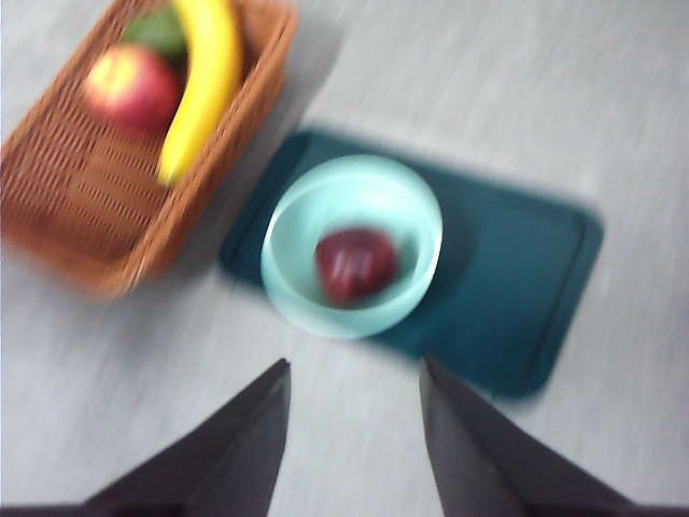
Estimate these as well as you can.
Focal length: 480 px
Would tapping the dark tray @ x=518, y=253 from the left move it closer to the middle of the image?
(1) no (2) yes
1
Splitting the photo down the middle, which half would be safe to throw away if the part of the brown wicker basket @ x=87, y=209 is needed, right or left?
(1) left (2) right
2
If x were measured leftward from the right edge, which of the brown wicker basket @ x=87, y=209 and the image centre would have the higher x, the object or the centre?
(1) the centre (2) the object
2
